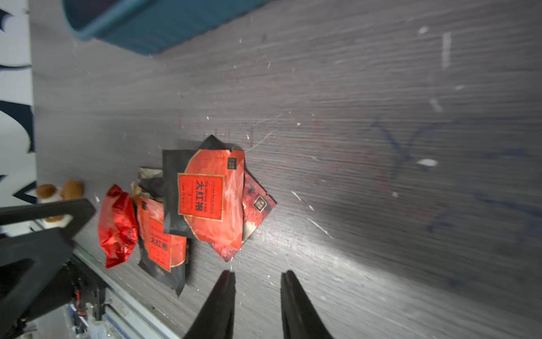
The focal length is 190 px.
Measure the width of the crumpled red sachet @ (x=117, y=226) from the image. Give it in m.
The physical width of the crumpled red sachet @ (x=117, y=226) comes out to 0.050m.
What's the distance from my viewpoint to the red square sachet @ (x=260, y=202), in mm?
The distance from the camera to the red square sachet @ (x=260, y=202) is 161mm.
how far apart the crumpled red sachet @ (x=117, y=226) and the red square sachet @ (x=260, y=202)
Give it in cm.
As the crow flies, the crumpled red sachet @ (x=117, y=226) to the red square sachet @ (x=260, y=202) is 18.1cm.
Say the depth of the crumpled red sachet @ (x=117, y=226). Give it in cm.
Measured from the camera, the crumpled red sachet @ (x=117, y=226) is 22.1cm away.
